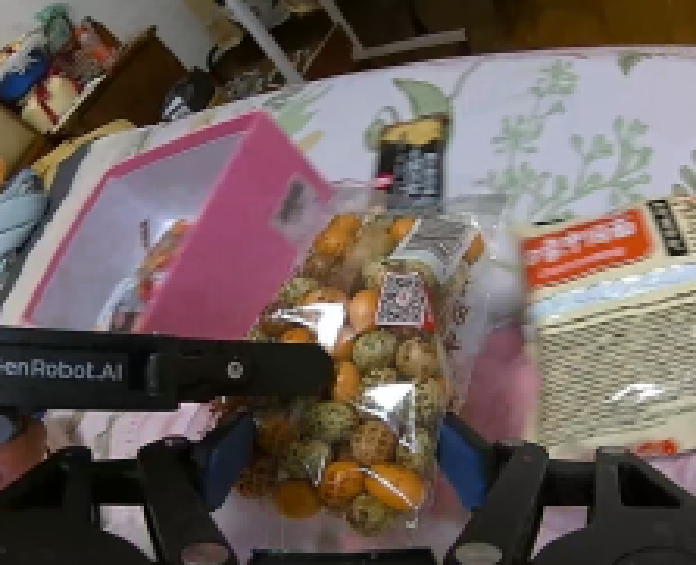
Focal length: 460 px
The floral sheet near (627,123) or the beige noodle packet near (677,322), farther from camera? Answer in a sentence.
The floral sheet is further away.
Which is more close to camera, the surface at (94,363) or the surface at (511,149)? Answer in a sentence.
The closer one is the surface at (94,363).
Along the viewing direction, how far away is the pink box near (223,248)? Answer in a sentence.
It's about 29.8 centimeters away.
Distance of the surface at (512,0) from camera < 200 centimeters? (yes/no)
Yes.
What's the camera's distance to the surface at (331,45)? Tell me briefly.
Somewhere near 125.8 centimeters.
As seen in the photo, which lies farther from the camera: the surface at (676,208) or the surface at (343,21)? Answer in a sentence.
It's the surface at (343,21).
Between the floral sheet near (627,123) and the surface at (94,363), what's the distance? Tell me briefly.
Straight line: 34.6 centimeters.
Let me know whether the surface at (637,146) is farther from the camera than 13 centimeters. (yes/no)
Yes.
